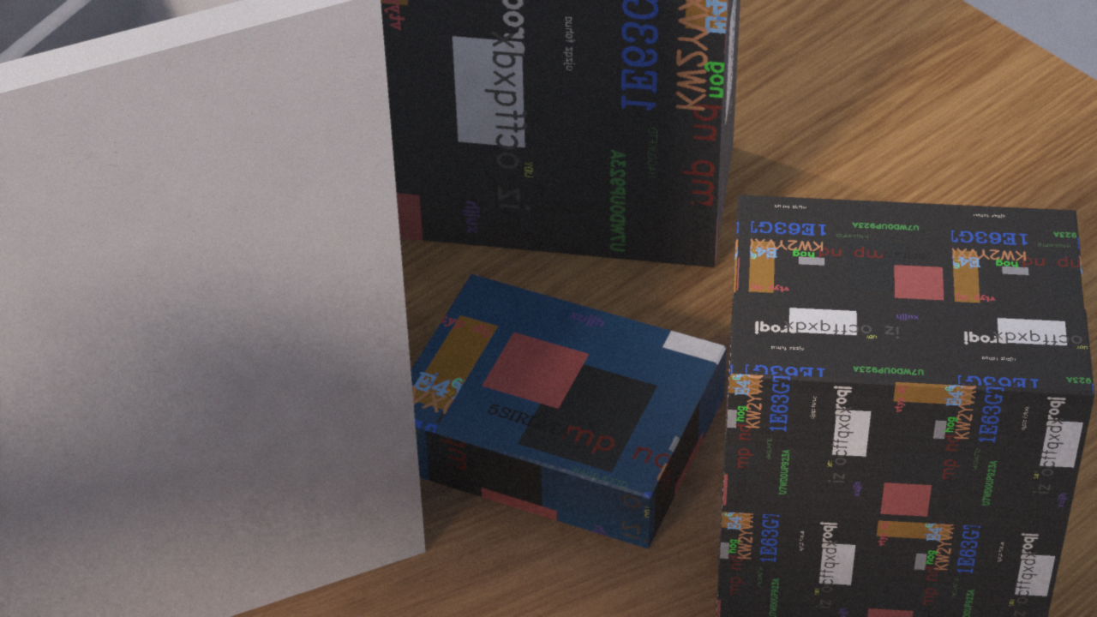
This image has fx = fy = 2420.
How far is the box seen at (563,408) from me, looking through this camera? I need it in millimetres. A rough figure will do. 768 mm
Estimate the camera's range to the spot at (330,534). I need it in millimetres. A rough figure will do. 736 mm
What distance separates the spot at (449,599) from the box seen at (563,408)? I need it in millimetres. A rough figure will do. 71 mm
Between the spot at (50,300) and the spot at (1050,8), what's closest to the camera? the spot at (50,300)
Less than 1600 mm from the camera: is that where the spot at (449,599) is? yes
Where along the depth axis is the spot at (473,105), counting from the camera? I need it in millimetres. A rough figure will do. 812 mm
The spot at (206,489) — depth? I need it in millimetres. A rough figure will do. 701 mm
